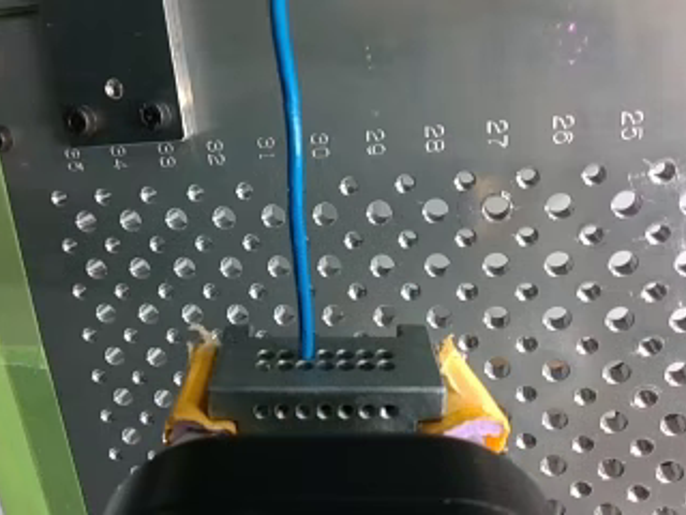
[request] Quick one: depth of the surface at 629,189? Round it. Don't use digits.
[reply] twenty-one centimetres
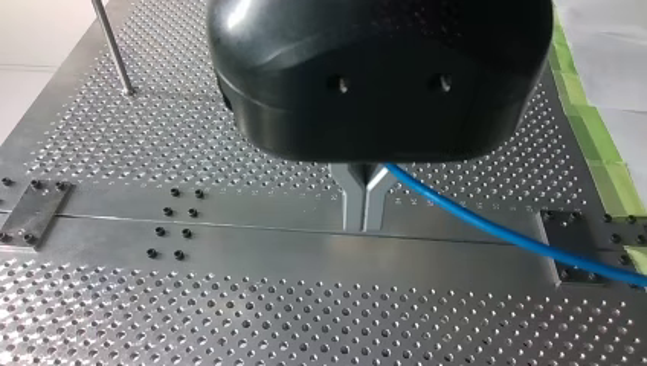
[request] Quick one: depth of the surface at 180,23? Round it. Don't use digits.
[reply] eighty-three centimetres
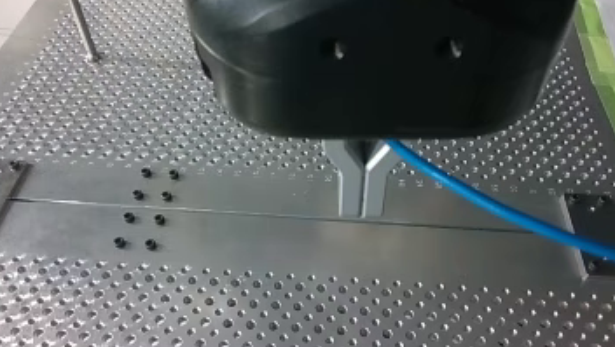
[request] Quick one: depth of the surface at 9,42? Round it. Don't use digits.
[reply] seventy-four centimetres
